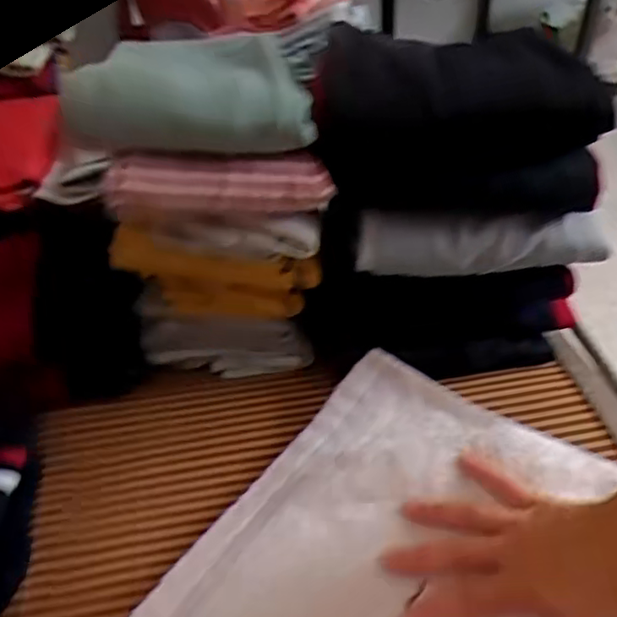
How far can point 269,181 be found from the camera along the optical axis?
436 mm

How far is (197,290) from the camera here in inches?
20.75

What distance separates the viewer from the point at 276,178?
0.437m

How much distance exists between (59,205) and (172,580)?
0.446m

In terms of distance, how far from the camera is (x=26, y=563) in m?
0.446

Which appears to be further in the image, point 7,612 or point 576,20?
point 576,20

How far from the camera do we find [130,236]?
487 millimetres

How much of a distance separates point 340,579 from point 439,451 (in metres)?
0.119

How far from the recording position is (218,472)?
499 mm

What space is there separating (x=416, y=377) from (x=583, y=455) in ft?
0.447

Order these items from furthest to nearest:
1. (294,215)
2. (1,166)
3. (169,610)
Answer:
(1,166), (294,215), (169,610)

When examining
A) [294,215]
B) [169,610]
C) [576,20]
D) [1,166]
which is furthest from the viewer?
[576,20]

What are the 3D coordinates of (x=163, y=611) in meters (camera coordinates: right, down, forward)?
(-0.089, 0.187, 0.393)

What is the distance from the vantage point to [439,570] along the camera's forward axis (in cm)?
40.1

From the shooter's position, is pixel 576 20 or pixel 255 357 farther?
pixel 576 20

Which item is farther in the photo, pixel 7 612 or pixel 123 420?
pixel 123 420

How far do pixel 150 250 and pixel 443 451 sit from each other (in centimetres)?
26.9

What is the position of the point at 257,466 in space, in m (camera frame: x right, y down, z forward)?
(-0.040, 0.124, 0.500)

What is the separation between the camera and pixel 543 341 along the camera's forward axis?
559 millimetres

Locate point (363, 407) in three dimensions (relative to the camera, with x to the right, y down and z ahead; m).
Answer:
(0.044, 0.079, 0.507)

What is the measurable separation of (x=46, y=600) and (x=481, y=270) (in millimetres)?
387

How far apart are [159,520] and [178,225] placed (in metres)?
0.218

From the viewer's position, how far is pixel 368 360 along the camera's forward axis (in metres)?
0.528
